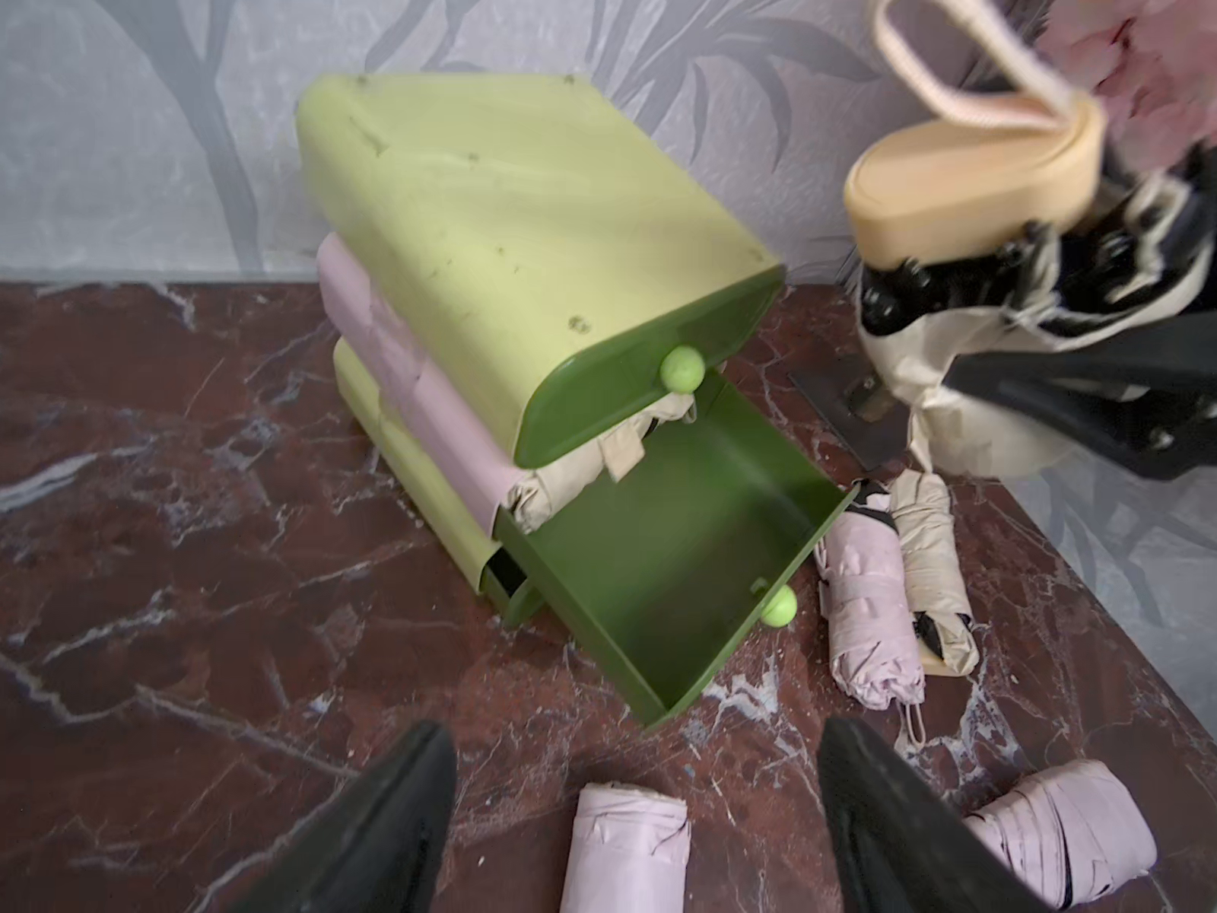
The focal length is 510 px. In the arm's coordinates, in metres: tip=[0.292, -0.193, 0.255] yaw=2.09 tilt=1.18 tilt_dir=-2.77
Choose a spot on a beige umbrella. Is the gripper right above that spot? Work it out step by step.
Beige umbrella: at (961, 205)
Spot straight below the gripper: (485, 846)
Error right in the image ≈ 0.059 m
Error up in the image ≈ 0.097 m
Image right, in the arm's axes = (cos(yaw), sin(yaw)) = (cos(2.09), sin(2.09)) = (-0.496, 0.868)
Image up, in the arm's axes = (-sin(yaw), cos(yaw)) = (-0.868, -0.496)
Move = error right × image right + error up × image up = 0.059 × (-0.496, 0.868) + 0.097 × (-0.868, -0.496) = (-0.113, 0.003) m
New position = tip + move = (0.292, -0.193) + (-0.113, 0.003) = (0.179, -0.190) m
Length of the move = √((-0.113)² + 0.003²) = 0.113 m
Lined up (within 0.02 m)? 0.113 ≥ 0.02, so no
